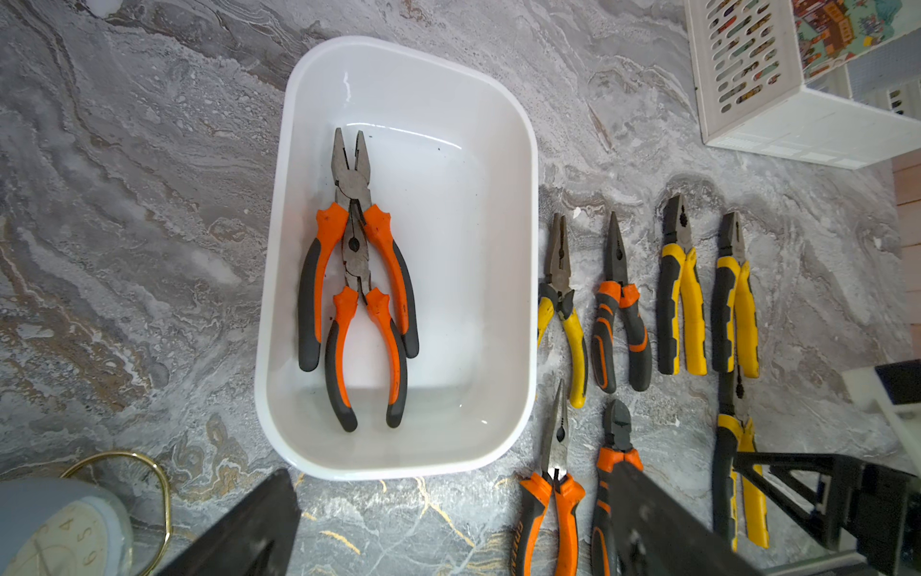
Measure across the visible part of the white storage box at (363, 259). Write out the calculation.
Physical size ≈ 16.3 cm
Edge pixels: (267, 250), (536, 277)
Size in the image = √((536 - 267)² + (277 - 250)²) = 270 px
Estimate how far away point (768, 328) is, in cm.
38.2
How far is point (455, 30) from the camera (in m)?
0.296
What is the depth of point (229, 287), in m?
0.221
